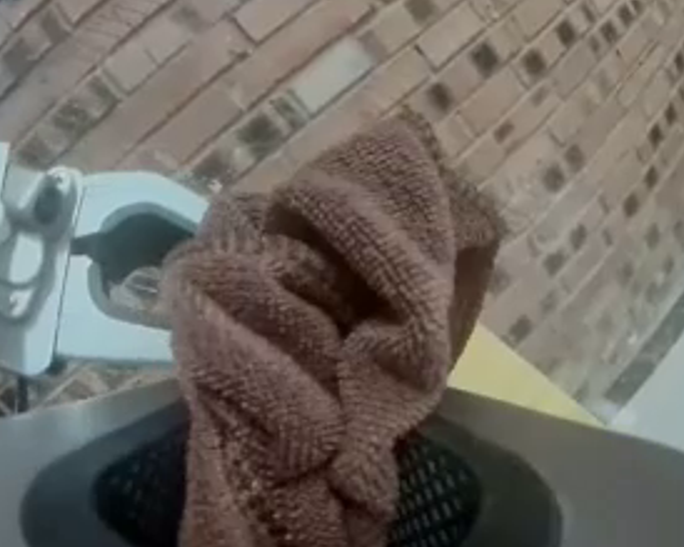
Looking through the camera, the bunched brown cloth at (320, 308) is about 0.076 meters away.
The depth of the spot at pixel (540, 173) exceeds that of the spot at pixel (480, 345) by 0.258 meters.
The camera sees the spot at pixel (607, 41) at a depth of 0.557 meters.
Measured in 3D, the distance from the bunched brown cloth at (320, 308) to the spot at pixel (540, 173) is 0.648 meters.
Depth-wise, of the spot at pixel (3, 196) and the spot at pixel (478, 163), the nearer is the spot at pixel (3, 196).
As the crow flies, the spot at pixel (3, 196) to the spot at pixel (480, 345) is 0.358 meters.
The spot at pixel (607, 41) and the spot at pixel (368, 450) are 0.832 meters apart.
